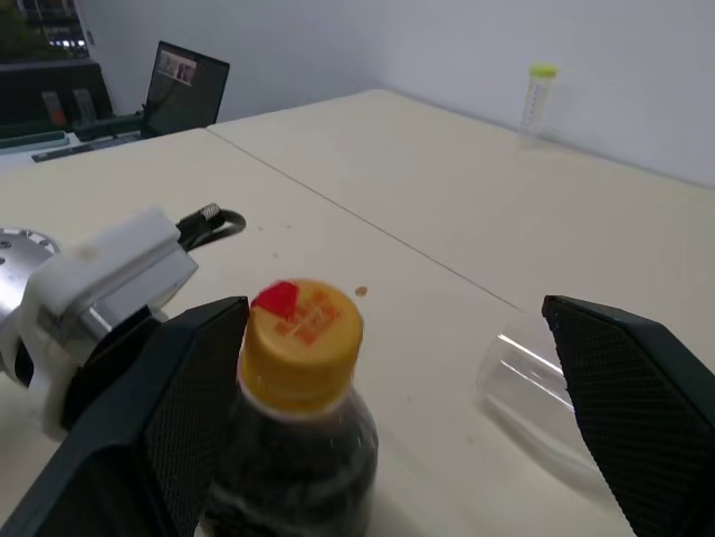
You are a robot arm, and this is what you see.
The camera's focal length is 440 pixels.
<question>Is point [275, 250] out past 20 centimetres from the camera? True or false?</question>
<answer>true</answer>
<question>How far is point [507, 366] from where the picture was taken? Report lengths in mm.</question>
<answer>Its depth is about 308 millimetres.</answer>
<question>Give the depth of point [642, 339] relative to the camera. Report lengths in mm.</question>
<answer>The camera is 72 millimetres from point [642, 339].</answer>
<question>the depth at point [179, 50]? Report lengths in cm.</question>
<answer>Approximately 90.0 centimetres.</answer>
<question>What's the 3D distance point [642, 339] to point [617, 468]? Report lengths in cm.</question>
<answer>I get 2.3 centimetres.</answer>
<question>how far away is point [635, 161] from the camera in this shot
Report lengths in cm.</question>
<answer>Close to 59.0 centimetres.</answer>
